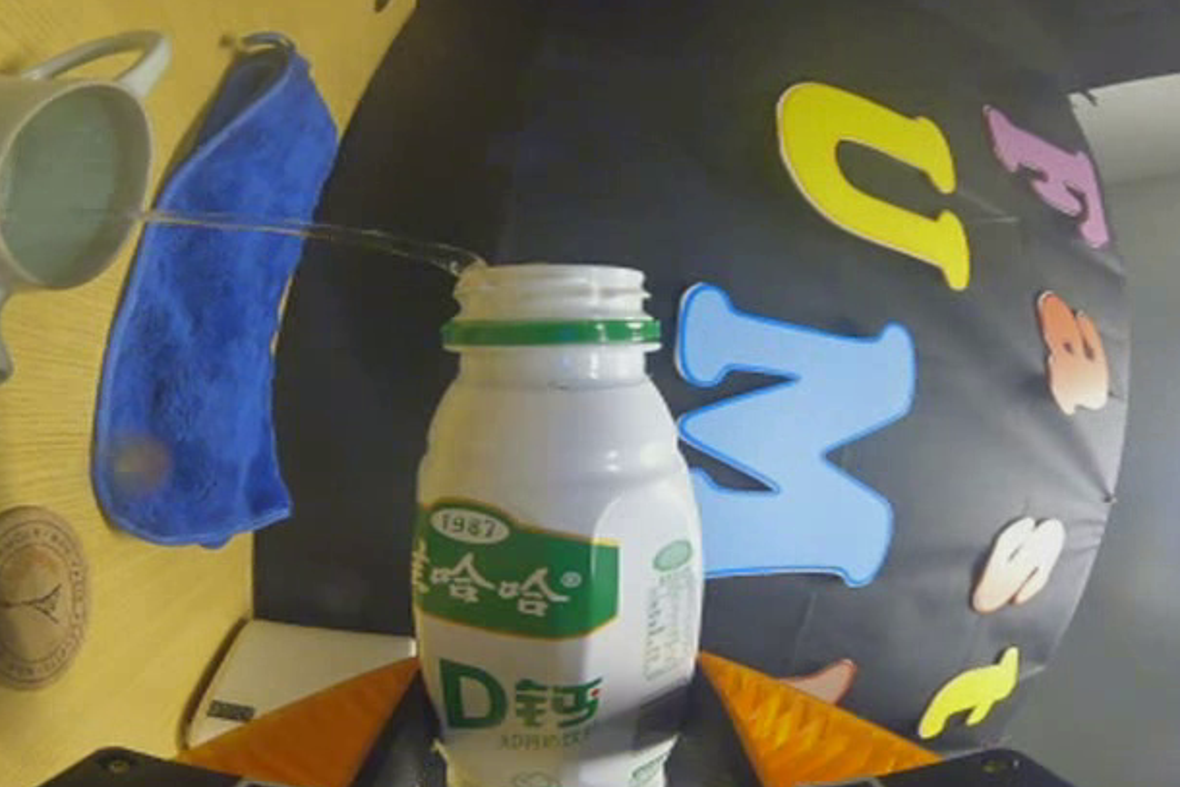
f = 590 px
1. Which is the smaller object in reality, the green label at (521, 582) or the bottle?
The green label.
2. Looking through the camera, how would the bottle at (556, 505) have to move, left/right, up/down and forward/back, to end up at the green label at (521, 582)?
0.6 cm to the left / 1.5 cm down / 0.3 cm forward.
